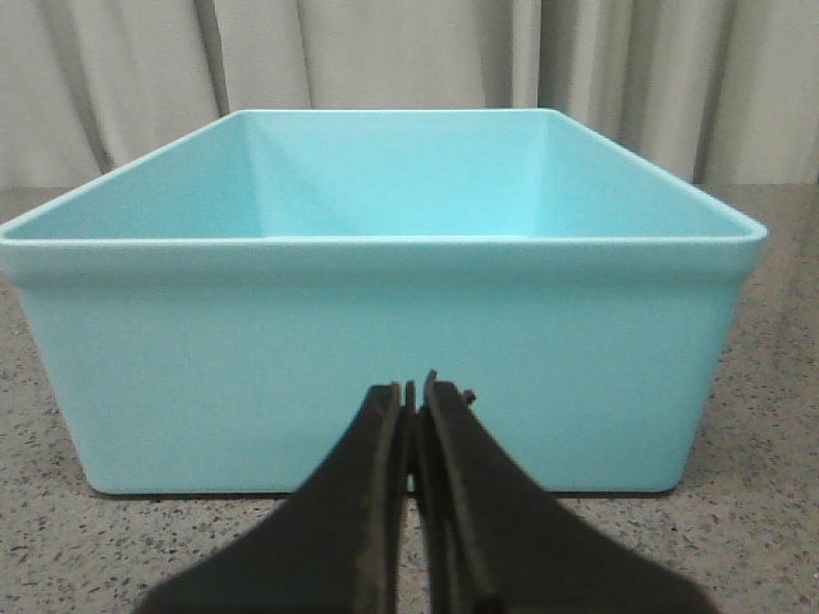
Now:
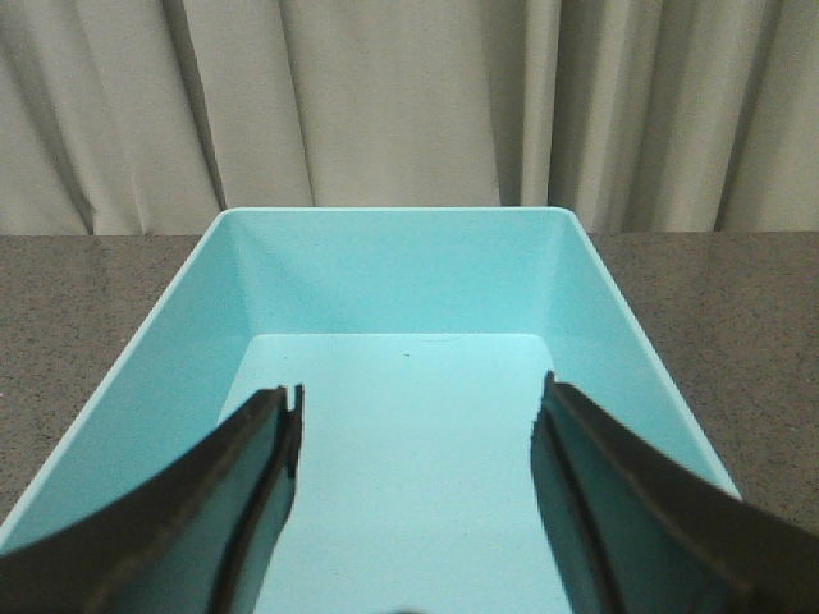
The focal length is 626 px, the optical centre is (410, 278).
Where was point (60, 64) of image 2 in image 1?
[90, 18]
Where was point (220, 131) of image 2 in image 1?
[234, 79]
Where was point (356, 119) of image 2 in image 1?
[359, 73]
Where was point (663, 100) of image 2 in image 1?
[641, 59]
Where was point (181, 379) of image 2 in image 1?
[200, 221]
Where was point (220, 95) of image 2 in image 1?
[235, 44]
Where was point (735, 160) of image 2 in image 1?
[711, 116]
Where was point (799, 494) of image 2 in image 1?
[773, 327]
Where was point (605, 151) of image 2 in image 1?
[590, 103]
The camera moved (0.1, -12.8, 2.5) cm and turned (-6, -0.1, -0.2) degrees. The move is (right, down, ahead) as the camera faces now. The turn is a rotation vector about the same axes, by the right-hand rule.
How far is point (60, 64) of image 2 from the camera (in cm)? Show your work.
Match in image 1: (90, 18)
Lens distortion: small
Without the rotation = (90, 18) rotated by (6, 0.1, 0.2) degrees = (76, -64)
Parallax in y = -64 − 64 = -128 px
Pixels from centre = -64 − 278 = -342 px
Depth = (focal length × move down − pixels from centre × move ahead) / parallax = (626 × (-12.8) − (-342) × 2.5) / (-128) = (-8012.8 − (-855)) / (-128) = -7157.8 / (-128) = 55.9 cm
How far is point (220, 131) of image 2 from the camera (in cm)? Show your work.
Match in image 1: (234, 79)
Lens distortion: small
Without the rotation = (234, 79) rotated by (6, 0.1, 0.2) degrees = (229, 4)
Parallax in y = 4 − 131 = -127 px
Pixels from centre = 4 − 278 = -274 px
Depth = (focal length × move down − pixels from centre × move ahead) / parallax = (626 × (-12.8) − (-274) × 2.5) / (-127) = (-8012.8 − (-685)) / (-127) = -7327.8 / (-127) = 57.7 cm
